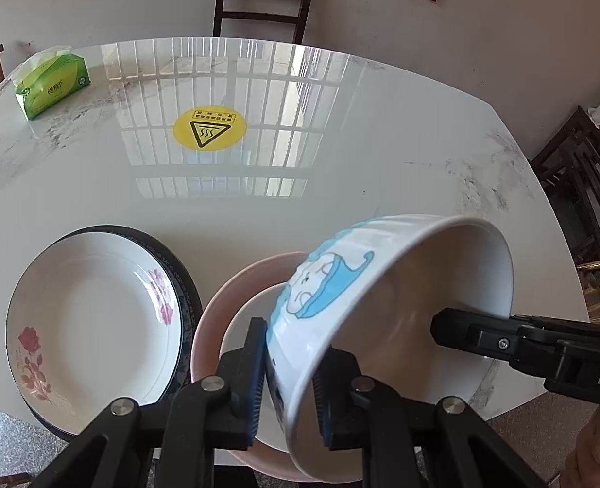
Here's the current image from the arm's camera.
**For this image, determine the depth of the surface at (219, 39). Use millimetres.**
492 mm

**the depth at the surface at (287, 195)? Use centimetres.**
32.0 cm

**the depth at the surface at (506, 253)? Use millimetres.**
105 mm

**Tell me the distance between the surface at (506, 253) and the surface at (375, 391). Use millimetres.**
82 mm

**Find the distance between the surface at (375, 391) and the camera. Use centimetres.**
7.4 cm

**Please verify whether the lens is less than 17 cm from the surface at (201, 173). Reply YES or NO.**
NO

